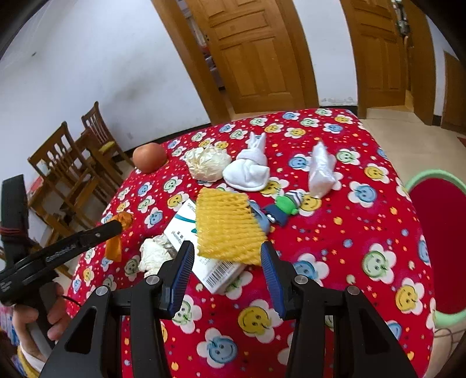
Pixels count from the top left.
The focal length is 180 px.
[request] For a two-finger grasp, how wide is the cream wad (inches)?
[reply] around 2.5 in
[request] What depth does the camera see the cream wad at (inches)?
[reply] around 9.5 in
[request] Give me the depth of the white bag. Measure in inches.
[reply] around 6.7 in
